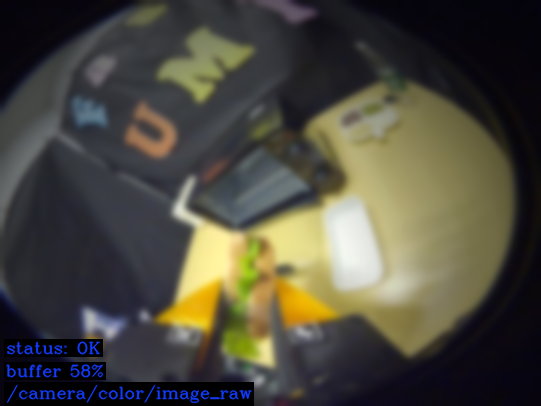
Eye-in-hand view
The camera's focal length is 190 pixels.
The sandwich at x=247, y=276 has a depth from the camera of 11 cm.
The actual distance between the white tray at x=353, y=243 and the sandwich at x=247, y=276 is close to 22 cm.
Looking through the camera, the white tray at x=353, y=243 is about 27 cm away.
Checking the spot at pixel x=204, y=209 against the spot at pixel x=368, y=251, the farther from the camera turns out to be the spot at pixel x=204, y=209.
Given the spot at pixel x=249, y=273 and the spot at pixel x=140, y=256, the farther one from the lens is the spot at pixel x=140, y=256.
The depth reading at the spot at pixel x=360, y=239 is 26 cm.
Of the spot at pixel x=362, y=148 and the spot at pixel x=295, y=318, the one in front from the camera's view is the spot at pixel x=295, y=318.
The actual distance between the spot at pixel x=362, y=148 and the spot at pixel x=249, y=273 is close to 39 cm.
